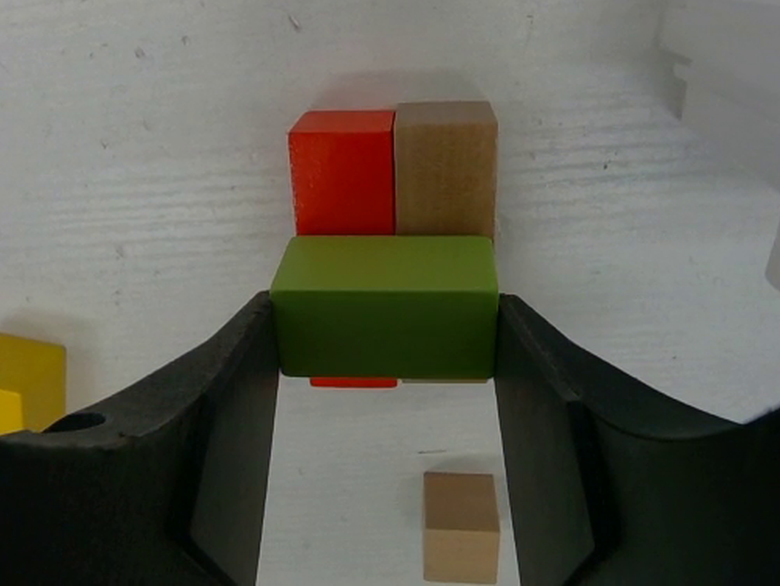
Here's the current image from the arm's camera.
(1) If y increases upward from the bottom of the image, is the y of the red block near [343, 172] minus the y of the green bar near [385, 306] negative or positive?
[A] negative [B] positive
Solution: B
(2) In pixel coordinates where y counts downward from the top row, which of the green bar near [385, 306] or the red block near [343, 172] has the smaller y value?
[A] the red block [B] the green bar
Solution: A
